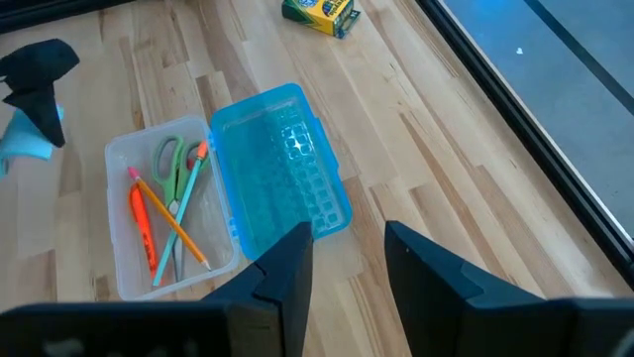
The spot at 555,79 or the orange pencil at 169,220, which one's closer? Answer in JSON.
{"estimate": "orange pencil at 169,220"}

